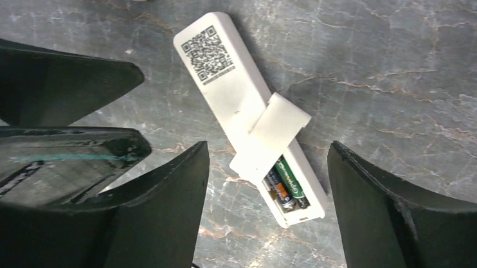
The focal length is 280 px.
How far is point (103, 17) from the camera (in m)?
0.202
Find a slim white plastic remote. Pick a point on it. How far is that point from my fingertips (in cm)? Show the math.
Where the fingertips would meet: pixel (268, 146), depth: about 15.0 cm
Slim white plastic remote: pixel (261, 125), depth: about 17.2 cm
Ahead = object depth - fingertip depth = 17.2 - 15.0 = 2.2 cm
Right of the fingertips: about -0.4 cm
Down from the fingertips: about -1.0 cm
Straight-line distance = sqrt(ahead^2 + right^2 + down^2) = sqrt(2.2^2 + (-0.4)^2 + (-1.0)^2) = 2.4 cm
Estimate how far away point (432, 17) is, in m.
0.149
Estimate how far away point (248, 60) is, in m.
0.170
